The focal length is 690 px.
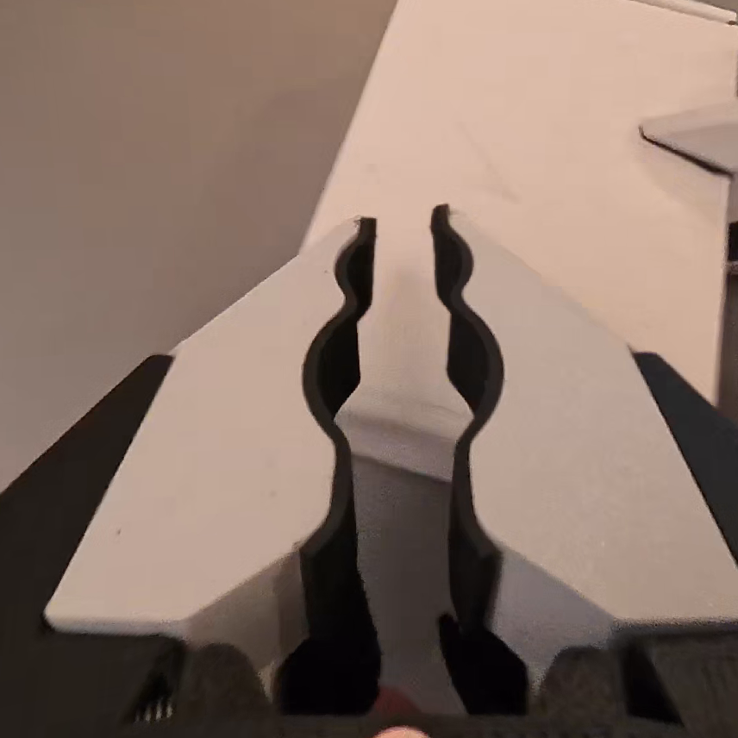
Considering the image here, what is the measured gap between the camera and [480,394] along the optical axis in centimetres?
10.0

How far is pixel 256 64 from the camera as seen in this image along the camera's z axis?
0.811 feet

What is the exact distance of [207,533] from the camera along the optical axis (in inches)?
2.91

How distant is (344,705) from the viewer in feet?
0.632

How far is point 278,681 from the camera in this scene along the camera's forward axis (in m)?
0.192

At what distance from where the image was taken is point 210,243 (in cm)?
22.5

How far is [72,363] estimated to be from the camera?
0.210 meters
